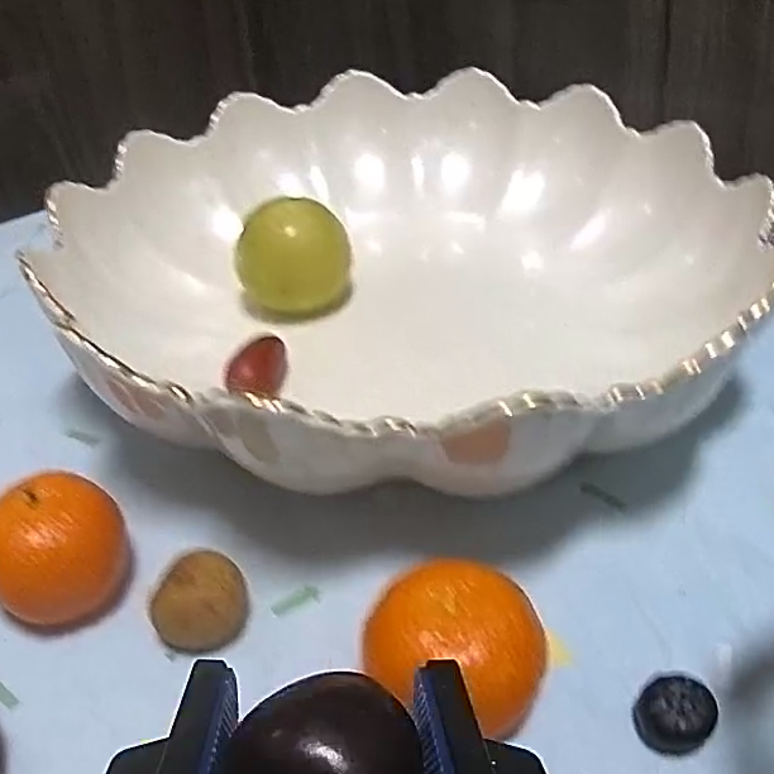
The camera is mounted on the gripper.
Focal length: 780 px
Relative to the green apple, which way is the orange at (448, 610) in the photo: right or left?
right

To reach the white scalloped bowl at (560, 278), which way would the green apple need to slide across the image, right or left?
right

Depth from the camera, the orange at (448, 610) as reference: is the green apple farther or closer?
farther

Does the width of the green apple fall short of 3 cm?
no

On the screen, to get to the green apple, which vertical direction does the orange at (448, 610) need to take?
up

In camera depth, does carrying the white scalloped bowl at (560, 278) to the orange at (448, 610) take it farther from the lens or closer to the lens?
closer

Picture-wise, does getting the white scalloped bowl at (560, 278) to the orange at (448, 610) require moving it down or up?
down

